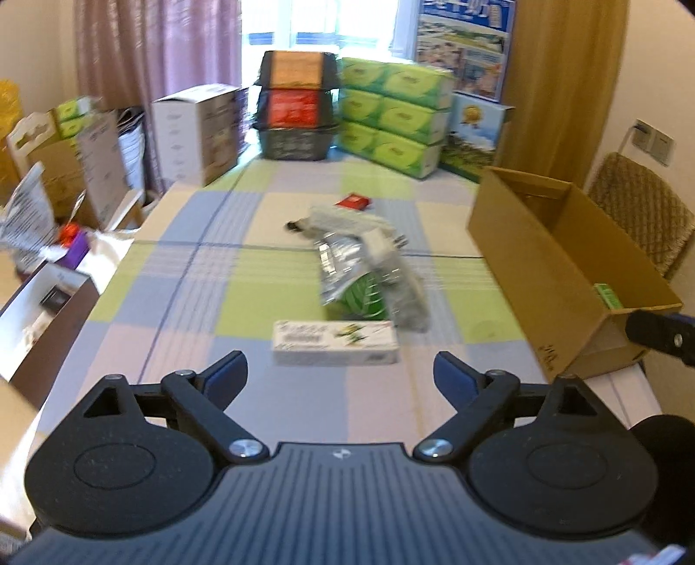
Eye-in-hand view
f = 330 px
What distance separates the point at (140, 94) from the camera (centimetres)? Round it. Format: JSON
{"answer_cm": 123}
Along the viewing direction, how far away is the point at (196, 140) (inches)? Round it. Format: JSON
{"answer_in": 21}
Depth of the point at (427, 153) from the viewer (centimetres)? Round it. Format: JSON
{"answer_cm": 65}
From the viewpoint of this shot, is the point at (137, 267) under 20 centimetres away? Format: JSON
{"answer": false}
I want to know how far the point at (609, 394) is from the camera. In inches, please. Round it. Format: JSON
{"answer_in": 12}
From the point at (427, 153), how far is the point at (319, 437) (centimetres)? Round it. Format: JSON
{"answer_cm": 60}
